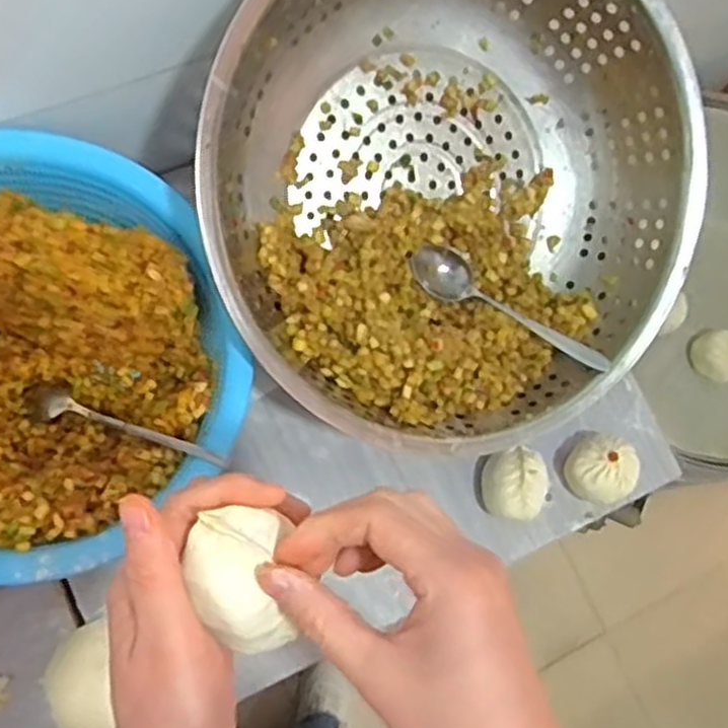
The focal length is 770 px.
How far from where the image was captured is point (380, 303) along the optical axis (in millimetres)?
641

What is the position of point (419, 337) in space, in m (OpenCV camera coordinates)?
(0.045, -0.021, 0.626)

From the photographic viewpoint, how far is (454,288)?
0.69 meters

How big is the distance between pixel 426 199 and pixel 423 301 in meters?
0.09

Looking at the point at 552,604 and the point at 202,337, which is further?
the point at 552,604

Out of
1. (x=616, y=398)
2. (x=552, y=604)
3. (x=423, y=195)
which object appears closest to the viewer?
(x=423, y=195)

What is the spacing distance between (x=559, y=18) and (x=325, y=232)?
0.846ft

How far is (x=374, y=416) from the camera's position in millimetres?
623

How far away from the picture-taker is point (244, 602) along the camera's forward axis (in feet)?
1.02

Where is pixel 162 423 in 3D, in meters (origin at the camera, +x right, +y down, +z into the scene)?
(-0.156, 0.046, 0.595)

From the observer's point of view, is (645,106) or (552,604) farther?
(552,604)

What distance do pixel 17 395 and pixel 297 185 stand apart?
28.4cm

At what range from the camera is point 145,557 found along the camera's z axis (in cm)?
29.9

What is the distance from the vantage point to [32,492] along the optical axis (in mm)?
539

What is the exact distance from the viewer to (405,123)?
2.204ft

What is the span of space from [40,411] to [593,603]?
1.26 m

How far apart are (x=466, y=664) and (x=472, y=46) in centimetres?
55.6

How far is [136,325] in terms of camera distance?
58.0 centimetres

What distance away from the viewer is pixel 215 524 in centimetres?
30.4

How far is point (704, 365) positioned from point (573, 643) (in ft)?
2.29

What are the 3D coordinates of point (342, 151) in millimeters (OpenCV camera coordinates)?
(-18, -177, 659)

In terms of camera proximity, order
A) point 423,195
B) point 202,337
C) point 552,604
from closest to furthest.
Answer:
point 202,337 → point 423,195 → point 552,604

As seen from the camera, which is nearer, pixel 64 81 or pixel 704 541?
pixel 64 81
